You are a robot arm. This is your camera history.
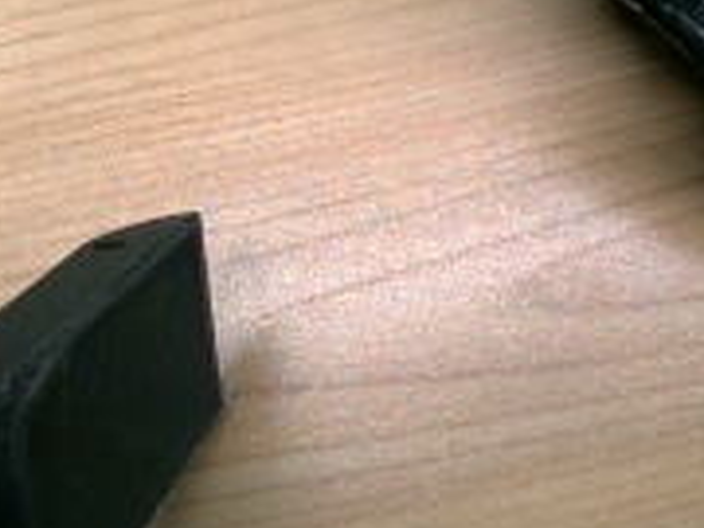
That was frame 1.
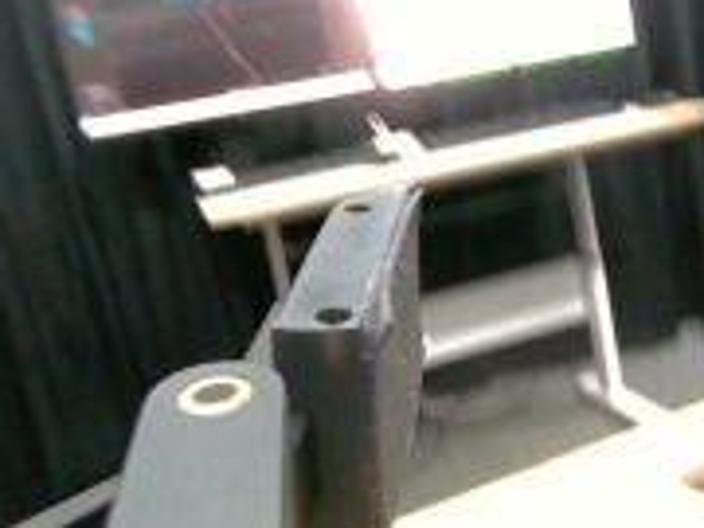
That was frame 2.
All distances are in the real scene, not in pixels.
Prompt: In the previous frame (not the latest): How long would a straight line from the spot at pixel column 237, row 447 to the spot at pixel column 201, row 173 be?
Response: 39 mm

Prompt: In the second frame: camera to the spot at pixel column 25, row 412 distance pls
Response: 2017 mm

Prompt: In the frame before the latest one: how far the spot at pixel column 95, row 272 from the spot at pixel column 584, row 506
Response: 60 mm

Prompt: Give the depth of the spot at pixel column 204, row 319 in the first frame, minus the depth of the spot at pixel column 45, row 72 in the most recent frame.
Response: -1824 mm

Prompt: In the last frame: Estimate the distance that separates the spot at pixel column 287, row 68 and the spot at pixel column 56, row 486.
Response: 1076 mm

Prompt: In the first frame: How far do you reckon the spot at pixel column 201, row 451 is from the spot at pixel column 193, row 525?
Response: 9 mm

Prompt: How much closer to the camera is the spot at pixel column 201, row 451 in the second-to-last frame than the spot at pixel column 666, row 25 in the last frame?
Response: 2030 mm

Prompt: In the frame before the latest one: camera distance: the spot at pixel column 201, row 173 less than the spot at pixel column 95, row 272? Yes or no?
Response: No

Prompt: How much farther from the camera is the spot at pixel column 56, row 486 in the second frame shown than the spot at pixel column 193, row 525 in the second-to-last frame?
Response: 1954 mm

